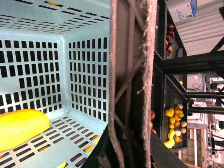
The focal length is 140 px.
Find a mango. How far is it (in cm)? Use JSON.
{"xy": [21, 129], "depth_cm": 25.2}
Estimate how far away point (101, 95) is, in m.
0.300
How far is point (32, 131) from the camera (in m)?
0.268
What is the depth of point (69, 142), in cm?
28.0
